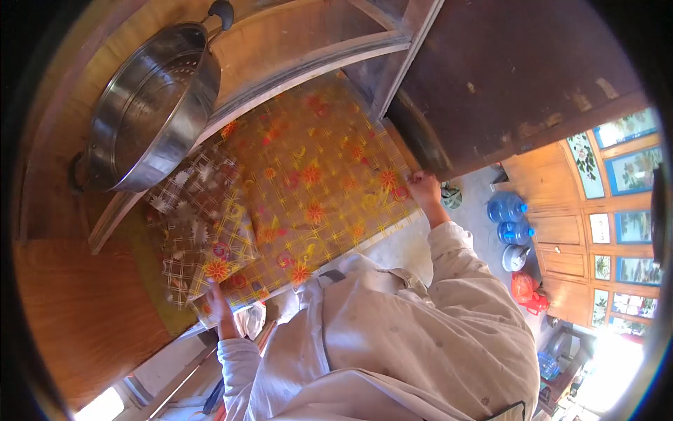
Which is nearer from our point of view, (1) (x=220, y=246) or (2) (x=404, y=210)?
(1) (x=220, y=246)

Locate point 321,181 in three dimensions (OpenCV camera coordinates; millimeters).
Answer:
(-45, -95, 562)

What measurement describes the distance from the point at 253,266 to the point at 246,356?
24.5 cm

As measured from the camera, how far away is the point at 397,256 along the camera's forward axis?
4.962 ft

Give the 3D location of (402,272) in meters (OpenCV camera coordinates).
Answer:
(0.142, 0.121, 0.455)

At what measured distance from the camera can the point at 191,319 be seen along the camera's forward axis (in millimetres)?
459

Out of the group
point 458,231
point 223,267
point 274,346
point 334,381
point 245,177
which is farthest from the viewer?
point 245,177

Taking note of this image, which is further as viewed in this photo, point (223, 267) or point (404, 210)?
point (404, 210)

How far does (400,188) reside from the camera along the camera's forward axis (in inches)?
22.32

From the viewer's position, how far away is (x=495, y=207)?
4.821 feet

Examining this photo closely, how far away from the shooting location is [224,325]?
0.416m

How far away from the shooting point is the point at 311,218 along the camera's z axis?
552mm

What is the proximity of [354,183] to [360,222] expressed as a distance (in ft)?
0.339

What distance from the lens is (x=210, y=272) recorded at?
44.9 centimetres

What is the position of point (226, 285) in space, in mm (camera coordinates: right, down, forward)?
(-323, 195, 539)

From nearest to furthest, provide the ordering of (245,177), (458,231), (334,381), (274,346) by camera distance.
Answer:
(334,381), (274,346), (458,231), (245,177)

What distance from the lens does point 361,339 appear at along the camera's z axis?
0.646 ft

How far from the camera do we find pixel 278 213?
54.6 cm

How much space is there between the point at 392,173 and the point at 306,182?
230 mm

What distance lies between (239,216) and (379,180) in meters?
0.385

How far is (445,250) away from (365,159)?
31.4 cm

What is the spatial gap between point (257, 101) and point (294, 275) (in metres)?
0.428
